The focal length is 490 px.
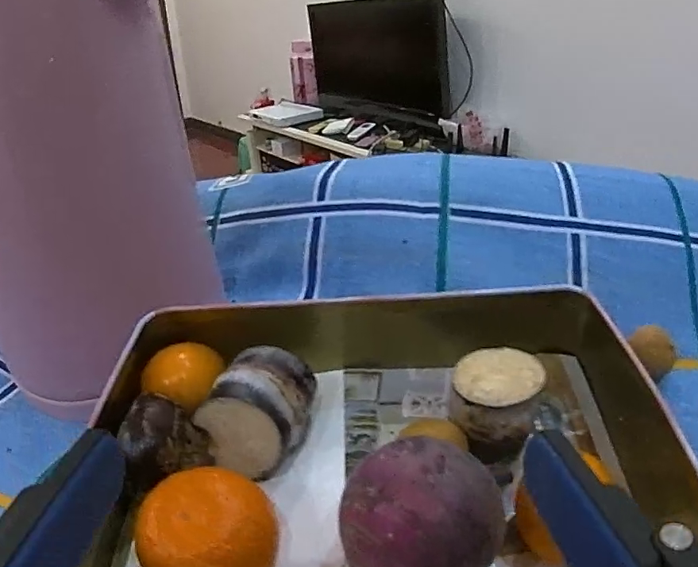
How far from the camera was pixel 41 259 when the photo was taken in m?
0.175

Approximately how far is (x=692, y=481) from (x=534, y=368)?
0.251 ft

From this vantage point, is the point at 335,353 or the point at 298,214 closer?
the point at 335,353

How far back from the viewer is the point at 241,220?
32.3 cm

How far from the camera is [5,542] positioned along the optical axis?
0.057 meters

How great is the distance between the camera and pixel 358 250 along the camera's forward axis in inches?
11.31

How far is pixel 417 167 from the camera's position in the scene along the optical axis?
1.017ft

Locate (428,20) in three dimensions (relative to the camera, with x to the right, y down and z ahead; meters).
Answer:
(0.283, -0.908, 1.491)

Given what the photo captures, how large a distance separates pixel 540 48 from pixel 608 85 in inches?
10.27

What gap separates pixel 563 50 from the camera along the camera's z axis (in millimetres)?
1275

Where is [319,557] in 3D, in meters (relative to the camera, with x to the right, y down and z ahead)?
(-0.009, 0.096, 0.151)

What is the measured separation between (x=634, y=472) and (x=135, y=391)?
0.204 meters

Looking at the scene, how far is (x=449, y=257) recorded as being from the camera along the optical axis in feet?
0.889

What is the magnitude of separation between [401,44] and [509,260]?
1.623 metres

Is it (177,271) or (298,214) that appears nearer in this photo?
(177,271)

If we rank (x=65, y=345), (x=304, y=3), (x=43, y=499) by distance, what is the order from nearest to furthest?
(x=43, y=499) → (x=65, y=345) → (x=304, y=3)

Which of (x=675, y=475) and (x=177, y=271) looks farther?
(x=177, y=271)

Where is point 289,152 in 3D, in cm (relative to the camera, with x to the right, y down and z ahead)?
(-26.9, -60.3, 216.4)

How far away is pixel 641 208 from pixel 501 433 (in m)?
0.192

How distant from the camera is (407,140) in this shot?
1.618 metres

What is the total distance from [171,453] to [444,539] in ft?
0.312

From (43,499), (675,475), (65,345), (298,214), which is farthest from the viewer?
(298,214)

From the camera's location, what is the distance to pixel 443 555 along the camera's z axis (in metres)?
0.112
